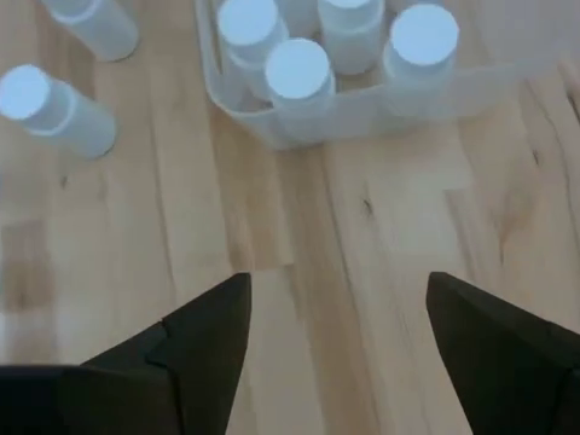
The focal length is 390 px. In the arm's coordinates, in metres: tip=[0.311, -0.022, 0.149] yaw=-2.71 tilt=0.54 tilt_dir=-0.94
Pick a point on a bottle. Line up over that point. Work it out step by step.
Bottle: pixel (38, 100)
Going straight down, the gripper lands at: (346, 287)
Gap right in the picture ≈ -0.183 m
Gap up in the picture ≈ 0.109 m
Picture right, in the arm's axes = (cos(yaw), sin(yaw)) = (cos(-2.71), sin(-2.71)) = (-0.908, -0.418)
Picture up, in the arm's axes = (-sin(yaw), cos(yaw)) = (0.418, -0.908)
Move = gap right × picture right + gap up × picture up = -0.183 × (-0.908, -0.418) + 0.109 × (0.418, -0.908) = (0.212, -0.022) m
Target = tip + move = (0.311, -0.022) + (0.212, -0.022) = (0.523, -0.044) m
Distance to move = √(0.212² + (-0.022)²) = 0.213 m
Lined up before moving (within 0.02 m)? 0.213 ≥ 0.02, so no
